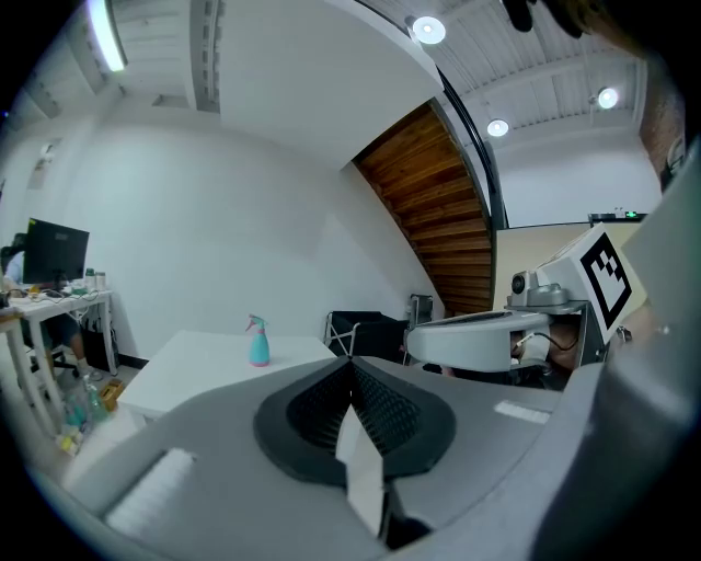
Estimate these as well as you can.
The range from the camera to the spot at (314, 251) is six feet.
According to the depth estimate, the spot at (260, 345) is two feet from the camera.
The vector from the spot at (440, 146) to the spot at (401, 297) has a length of seven feet.
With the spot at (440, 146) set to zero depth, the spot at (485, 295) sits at three feet.
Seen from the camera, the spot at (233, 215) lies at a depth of four feet.
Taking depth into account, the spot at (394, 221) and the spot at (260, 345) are eight feet apart.
